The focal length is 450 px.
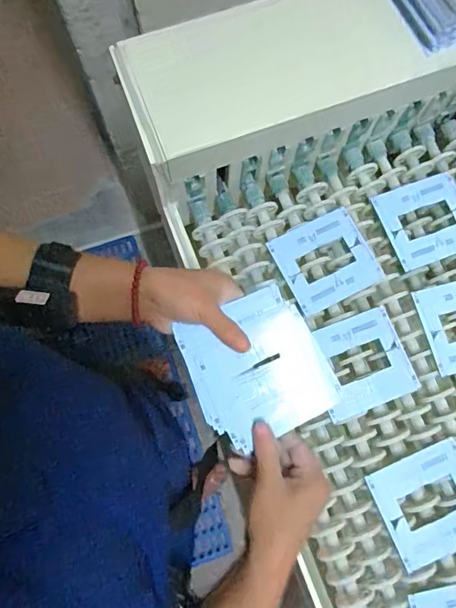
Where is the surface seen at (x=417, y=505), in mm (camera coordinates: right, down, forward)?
(203, 216, 485)

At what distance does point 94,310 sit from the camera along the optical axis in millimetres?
413

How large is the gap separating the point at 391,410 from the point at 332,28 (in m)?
0.48

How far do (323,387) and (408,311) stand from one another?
0.18m

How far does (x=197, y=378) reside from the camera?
0.43 meters

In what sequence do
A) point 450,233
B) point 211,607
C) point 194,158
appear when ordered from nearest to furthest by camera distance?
point 211,607 → point 194,158 → point 450,233

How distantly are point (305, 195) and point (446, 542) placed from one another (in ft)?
1.38

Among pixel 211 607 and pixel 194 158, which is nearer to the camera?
pixel 211 607

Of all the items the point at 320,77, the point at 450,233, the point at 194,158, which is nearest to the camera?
the point at 194,158

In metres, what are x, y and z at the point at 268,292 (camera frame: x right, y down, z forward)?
(0.039, -0.011, 0.438)

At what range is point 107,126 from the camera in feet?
3.43

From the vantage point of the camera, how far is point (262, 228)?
1.836ft

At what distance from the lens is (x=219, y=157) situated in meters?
0.49

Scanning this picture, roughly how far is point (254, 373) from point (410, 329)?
21.8 centimetres

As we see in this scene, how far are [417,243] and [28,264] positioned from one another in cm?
43.1

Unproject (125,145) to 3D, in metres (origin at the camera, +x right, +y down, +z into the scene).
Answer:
(-0.253, -0.389, 1.112)

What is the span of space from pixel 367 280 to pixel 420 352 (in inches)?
4.02

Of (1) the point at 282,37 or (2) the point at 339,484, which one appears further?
(1) the point at 282,37

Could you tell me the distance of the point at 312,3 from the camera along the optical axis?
536mm

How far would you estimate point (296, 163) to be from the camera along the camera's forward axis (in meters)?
0.57

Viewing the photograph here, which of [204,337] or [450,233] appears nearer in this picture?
[204,337]

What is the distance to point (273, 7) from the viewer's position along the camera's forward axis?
52.4 centimetres

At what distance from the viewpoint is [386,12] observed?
0.57m
